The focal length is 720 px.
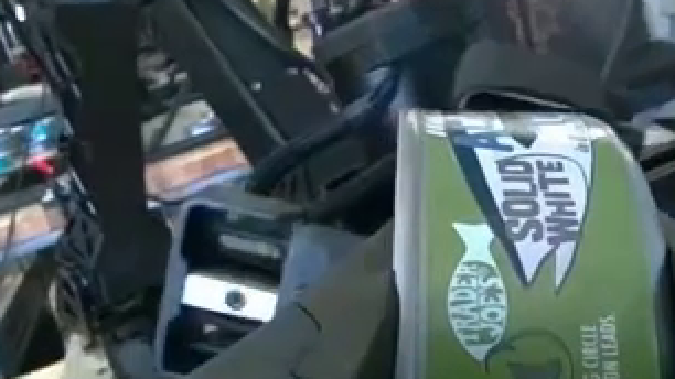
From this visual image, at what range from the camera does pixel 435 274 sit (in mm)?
79

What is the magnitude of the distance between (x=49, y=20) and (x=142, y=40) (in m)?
0.054

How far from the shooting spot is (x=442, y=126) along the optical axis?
9.2cm

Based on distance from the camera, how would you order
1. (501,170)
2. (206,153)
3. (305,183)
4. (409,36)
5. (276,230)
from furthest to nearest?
(206,153)
(305,183)
(409,36)
(276,230)
(501,170)

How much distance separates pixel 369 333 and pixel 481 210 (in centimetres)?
2.2

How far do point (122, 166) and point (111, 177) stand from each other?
0.011 metres

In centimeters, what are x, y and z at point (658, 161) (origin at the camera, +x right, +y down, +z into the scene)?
(33.7, -2.7, 71.1)

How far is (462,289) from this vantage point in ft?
0.257

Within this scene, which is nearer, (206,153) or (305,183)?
(305,183)

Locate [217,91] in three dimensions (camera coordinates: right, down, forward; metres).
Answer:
(-0.058, -0.049, 0.366)

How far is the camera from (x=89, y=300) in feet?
1.934

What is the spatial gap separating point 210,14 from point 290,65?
0.046 metres

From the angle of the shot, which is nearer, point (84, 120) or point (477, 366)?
point (477, 366)

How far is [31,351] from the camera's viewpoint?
188.0 cm

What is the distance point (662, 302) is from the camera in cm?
7.9

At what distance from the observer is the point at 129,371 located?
62.4 cm

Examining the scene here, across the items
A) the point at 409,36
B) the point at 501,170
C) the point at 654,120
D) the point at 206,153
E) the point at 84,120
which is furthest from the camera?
the point at 206,153

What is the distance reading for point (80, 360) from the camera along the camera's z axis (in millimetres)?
674

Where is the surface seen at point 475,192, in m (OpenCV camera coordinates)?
(0.016, 0.000, 0.084)

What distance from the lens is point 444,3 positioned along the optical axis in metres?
0.264

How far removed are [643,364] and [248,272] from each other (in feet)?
0.500

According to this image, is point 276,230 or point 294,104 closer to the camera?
point 276,230

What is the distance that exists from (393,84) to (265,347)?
0.676 ft
